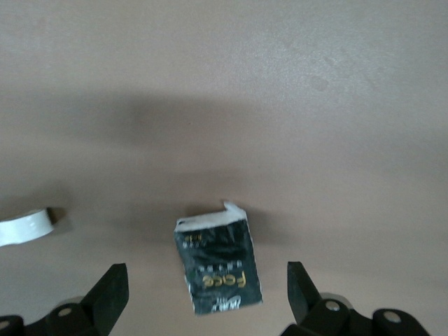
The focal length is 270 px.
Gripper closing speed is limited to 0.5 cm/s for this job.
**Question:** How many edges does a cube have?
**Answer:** A cube has 12 edges.

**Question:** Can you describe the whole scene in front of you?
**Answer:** You are looking at a plain, pale greyish-beige surface with soft shadows across it. A dark packet with a torn white top edge and yellowish lettering lies near your two black gripper fingers, and a white curved object is partly visible at the left edge. The rest of the surface is mostly empty.

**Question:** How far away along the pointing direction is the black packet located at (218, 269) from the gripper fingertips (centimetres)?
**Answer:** 2.2

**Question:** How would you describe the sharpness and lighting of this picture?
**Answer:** The picture is a little soft and dimly lit, with blurry shadows on the surface.

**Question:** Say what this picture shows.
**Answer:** A dark packet with a torn white top edge lies on a plain pale surface, with a white curved object at the left edge and black gripper fingers at the bottom.

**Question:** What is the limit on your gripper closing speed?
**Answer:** Your gripper closing speed is limited to 0.5 cm/s.

